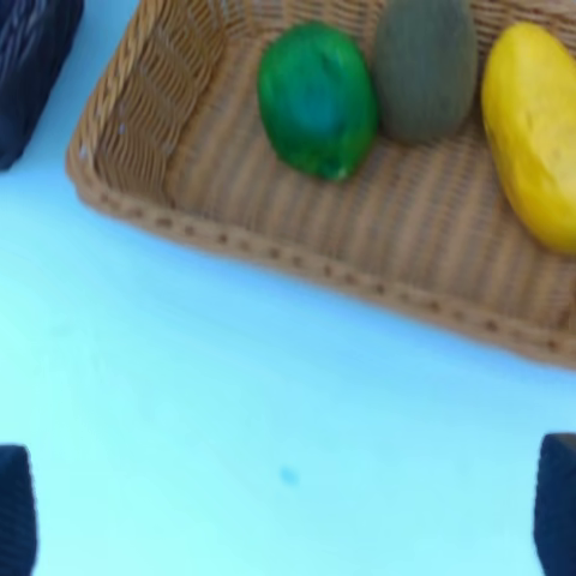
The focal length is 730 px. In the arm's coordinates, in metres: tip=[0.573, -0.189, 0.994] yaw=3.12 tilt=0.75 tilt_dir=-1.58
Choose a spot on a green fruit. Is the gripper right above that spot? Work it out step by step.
Green fruit: pixel (318, 111)
Spot straight below the gripper: (258, 534)
Error right in the image ≈ 0.032 m
Error up in the image ≈ 0.211 m
Image right, in the arm's axes = (cos(yaw), sin(yaw)) = (cos(3.12), sin(3.12)) = (-1.000, 0.022)
Image up, in the arm's axes = (-sin(yaw), cos(yaw)) = (-0.022, -1.000)
Move = error right × image right + error up × image up = 0.032 × (-1.000, 0.022) + 0.211 × (-0.022, -1.000) = (-0.037, -0.210) m
Target = tip + move = (0.573, -0.189) + (-0.037, -0.210) = (0.536, -0.399) m
Length of the move = √((-0.037)² + (-0.210)²) = 0.213 m
Lined up (within 0.02 m)? 0.213 ≥ 0.02, so no
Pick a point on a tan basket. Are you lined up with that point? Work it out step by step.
Tan basket: pixel (420, 237)
Spot straight below the gripper: (258, 534)
Error right in the image ≈ 0.096 m
Error up in the image ≈ 0.162 m
Image right, in the arm's axes = (cos(yaw), sin(yaw)) = (cos(3.12), sin(3.12)) = (-1.000, 0.022)
Image up, in the arm's axes = (-sin(yaw), cos(yaw)) = (-0.022, -1.000)
Move = error right × image right + error up × image up = 0.096 × (-1.000, 0.022) + 0.162 × (-0.022, -1.000) = (-0.100, -0.160) m
Target = tip + move = (0.573, -0.189) + (-0.100, -0.160) = (0.473, -0.349) m
Length of the move = √((-0.100)² + (-0.160)²) = 0.189 m
Lined up (within 0.02 m)? 0.189 ≥ 0.02, so no
